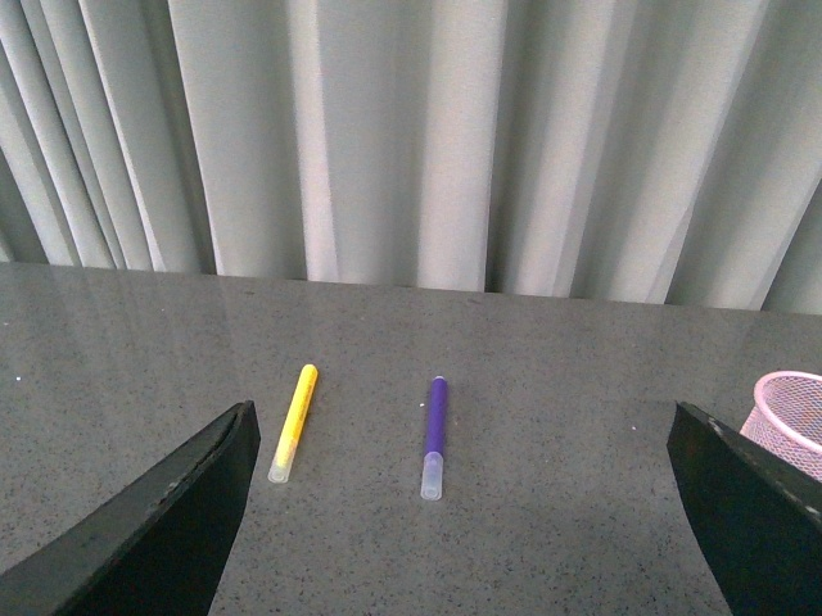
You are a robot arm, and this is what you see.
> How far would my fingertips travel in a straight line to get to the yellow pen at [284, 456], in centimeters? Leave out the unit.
33.8
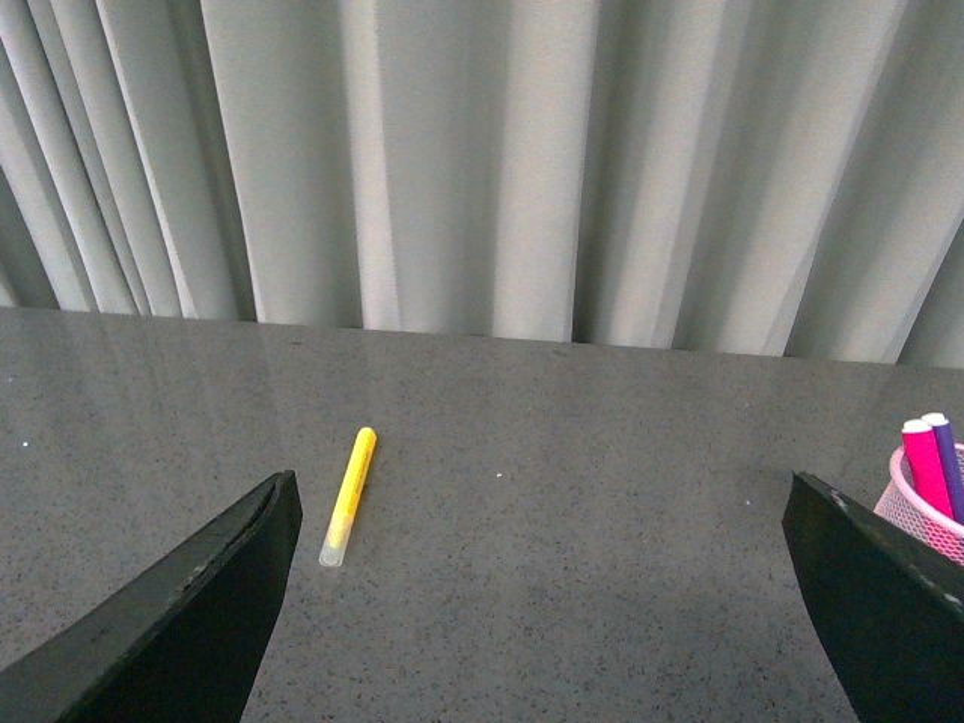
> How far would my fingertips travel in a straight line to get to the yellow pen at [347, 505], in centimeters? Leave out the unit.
35.1
